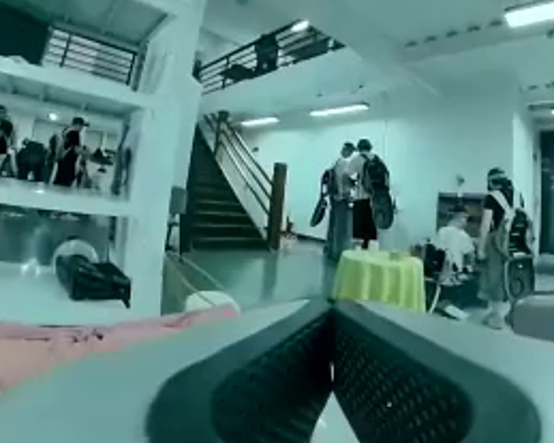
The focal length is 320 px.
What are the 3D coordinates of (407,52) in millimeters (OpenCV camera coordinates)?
(1480, -1908, 3134)

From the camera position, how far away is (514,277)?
2523 millimetres

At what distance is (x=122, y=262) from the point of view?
1.455m

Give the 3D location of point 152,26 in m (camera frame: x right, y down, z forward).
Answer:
(-0.640, -0.908, 1.359)

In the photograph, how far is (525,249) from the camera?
2422mm

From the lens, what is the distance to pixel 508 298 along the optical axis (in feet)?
8.509

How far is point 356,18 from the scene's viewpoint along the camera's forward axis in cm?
270.5

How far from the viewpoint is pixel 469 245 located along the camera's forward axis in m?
2.917

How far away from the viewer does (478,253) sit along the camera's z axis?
283.5cm

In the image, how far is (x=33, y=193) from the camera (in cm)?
104.8

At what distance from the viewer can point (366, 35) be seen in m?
2.881
